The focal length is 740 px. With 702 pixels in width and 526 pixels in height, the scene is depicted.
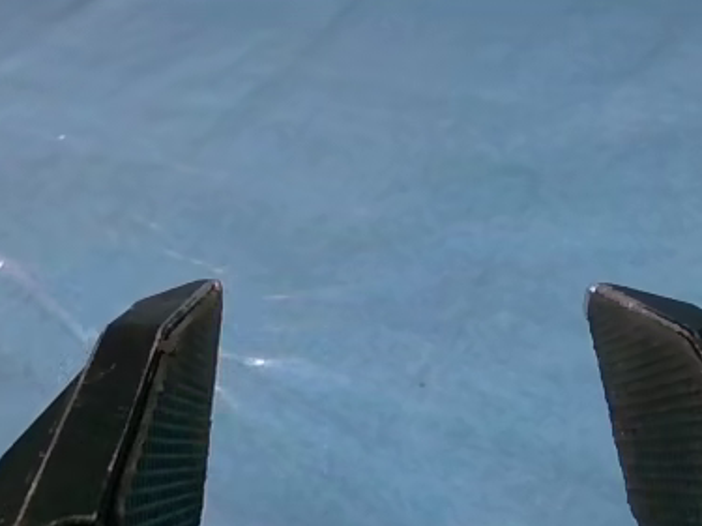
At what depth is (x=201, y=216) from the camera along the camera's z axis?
25.6 cm

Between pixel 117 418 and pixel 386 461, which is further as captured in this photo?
pixel 386 461

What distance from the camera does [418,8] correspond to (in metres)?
0.34

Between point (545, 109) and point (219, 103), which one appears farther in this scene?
point (219, 103)

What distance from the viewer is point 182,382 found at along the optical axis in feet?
0.26

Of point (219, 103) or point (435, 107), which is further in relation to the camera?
point (219, 103)

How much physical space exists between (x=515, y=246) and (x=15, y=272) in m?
0.17

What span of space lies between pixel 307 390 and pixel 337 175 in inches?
3.61

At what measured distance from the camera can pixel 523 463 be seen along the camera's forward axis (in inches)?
6.46

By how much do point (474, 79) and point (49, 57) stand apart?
0.24 m

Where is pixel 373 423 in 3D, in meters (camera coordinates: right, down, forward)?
(0.005, 0.039, 0.179)

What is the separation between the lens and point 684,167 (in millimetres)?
223

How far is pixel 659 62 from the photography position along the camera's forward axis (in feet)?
0.87

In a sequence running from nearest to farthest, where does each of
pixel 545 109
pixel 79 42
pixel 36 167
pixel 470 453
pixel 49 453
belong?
pixel 49 453
pixel 470 453
pixel 545 109
pixel 36 167
pixel 79 42

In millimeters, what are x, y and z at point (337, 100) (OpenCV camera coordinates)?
(-5, -65, 295)

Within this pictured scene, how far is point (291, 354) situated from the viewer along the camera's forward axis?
0.658 feet

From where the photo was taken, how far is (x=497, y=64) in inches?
11.39

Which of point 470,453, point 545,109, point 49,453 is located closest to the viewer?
point 49,453

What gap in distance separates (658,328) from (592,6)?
25.6 centimetres

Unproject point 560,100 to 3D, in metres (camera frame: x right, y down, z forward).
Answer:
(0.074, -0.057, 0.261)

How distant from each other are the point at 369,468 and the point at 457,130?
136 mm

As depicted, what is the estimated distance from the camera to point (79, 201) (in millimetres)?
280
